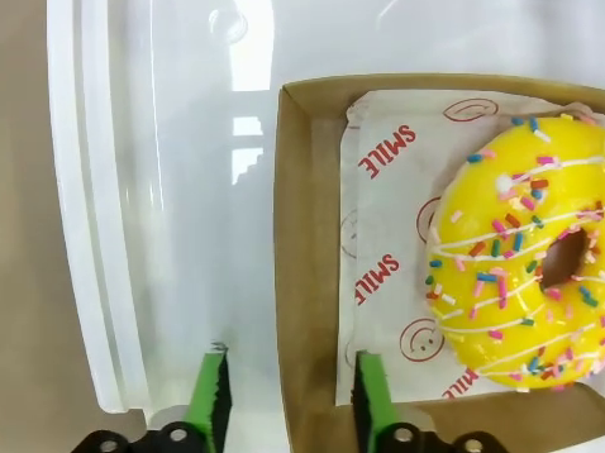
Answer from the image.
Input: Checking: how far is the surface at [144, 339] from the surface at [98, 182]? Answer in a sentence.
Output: In the real scene, the surface at [144, 339] and the surface at [98, 182] are separated by 2.1 inches, point to point.
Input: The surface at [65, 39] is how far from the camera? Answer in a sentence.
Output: Seen from the camera, the surface at [65, 39] lies at a depth of 4.4 inches.
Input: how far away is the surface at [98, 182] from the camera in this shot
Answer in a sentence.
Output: From the lens, the surface at [98, 182] is about 5.0 inches away.
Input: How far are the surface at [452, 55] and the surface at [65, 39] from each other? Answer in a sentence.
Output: The real-world distance between the surface at [452, 55] and the surface at [65, 39] is approximately 4.6 inches.
